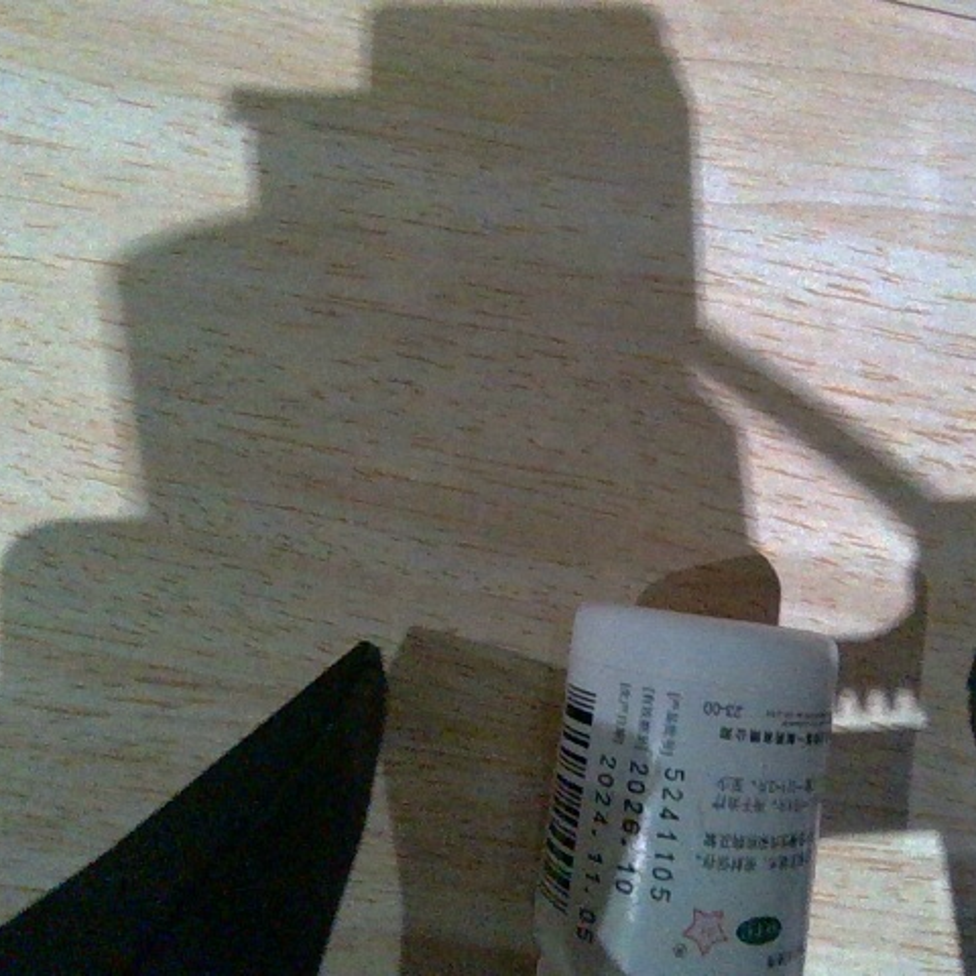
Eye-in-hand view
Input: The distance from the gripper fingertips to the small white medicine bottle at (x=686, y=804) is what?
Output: The small white medicine bottle at (x=686, y=804) is 0.9 in away.
